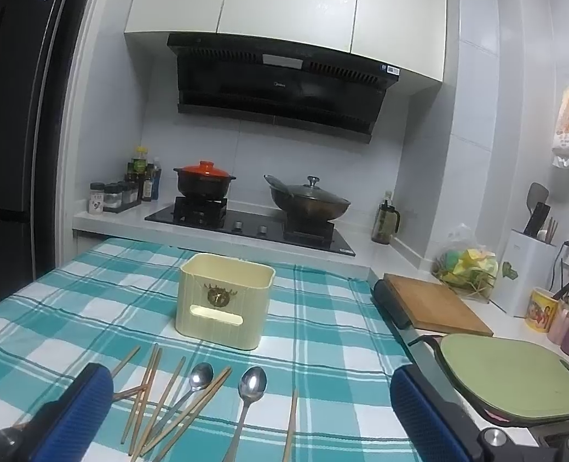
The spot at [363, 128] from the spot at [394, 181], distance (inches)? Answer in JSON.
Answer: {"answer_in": 12.4}
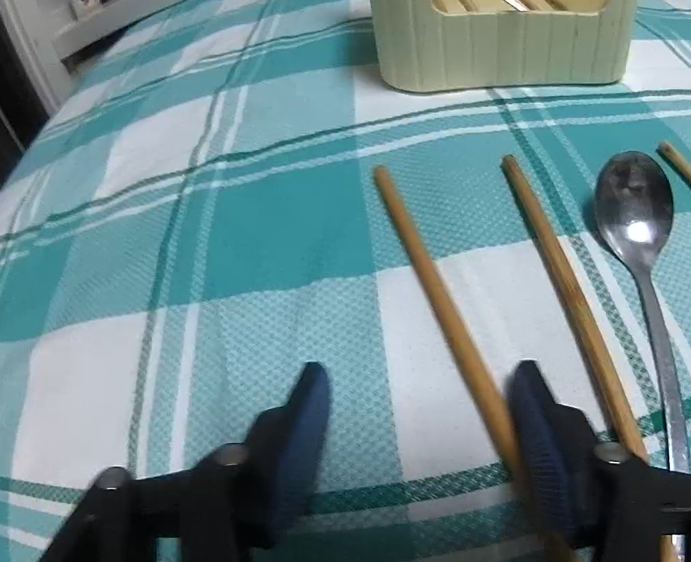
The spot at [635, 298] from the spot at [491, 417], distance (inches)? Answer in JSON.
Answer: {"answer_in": 2.7}
